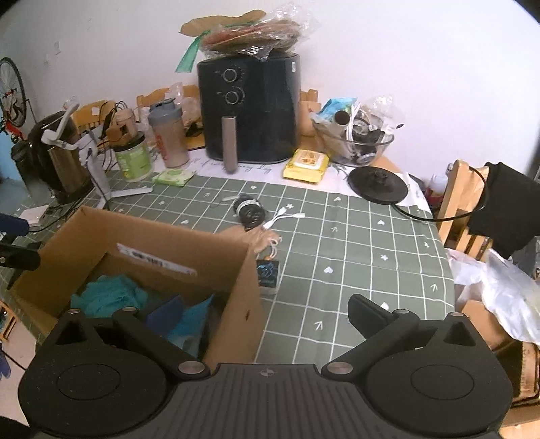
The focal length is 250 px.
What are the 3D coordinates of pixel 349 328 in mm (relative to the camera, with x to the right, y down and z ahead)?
(116, 130, 325)

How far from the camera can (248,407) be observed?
4.2 centimetres

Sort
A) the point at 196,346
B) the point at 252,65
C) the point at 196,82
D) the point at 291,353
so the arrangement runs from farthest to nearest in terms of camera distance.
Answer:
the point at 196,82, the point at 252,65, the point at 291,353, the point at 196,346

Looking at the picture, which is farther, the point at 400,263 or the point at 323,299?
the point at 400,263

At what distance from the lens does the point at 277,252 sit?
1.415 feet

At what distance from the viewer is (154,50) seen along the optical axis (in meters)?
0.81

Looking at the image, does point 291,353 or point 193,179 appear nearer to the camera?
point 291,353

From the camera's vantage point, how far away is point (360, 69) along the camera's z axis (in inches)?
25.96

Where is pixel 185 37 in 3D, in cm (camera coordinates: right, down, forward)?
(-32.5, -79.7, 75.3)

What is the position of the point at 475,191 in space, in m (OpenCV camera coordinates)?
(0.460, -0.097, 0.409)

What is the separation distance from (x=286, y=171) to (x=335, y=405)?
0.56m

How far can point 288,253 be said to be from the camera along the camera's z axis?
428mm

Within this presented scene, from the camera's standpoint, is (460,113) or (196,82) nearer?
(460,113)

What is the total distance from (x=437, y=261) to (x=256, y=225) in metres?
0.35

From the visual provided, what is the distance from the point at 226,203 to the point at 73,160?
1.627 ft

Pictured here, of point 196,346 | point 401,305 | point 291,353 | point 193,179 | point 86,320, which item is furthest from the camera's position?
point 193,179

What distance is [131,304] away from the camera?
10.24 inches

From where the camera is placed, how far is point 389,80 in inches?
25.53

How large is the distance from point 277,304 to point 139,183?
501 mm

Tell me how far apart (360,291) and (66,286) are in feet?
1.42

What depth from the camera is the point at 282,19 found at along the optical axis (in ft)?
1.26

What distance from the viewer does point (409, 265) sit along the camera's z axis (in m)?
0.39

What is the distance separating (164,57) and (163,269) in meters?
1.02
